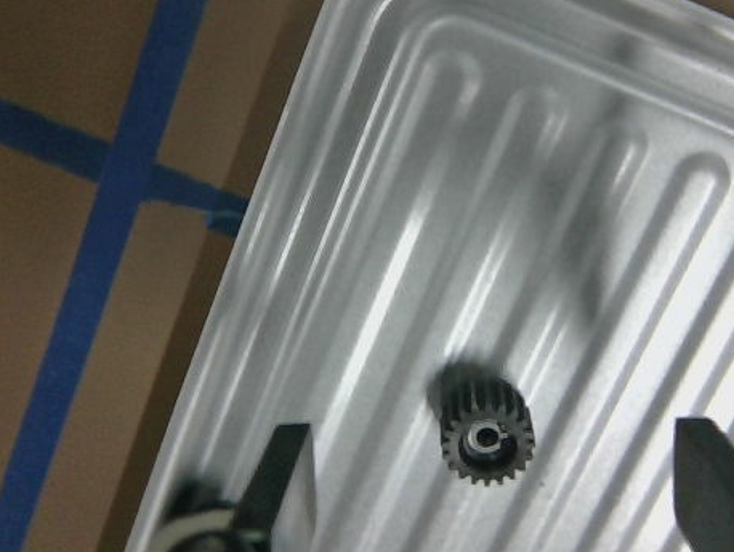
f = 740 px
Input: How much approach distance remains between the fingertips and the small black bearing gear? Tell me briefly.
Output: The small black bearing gear: 0.010 m.
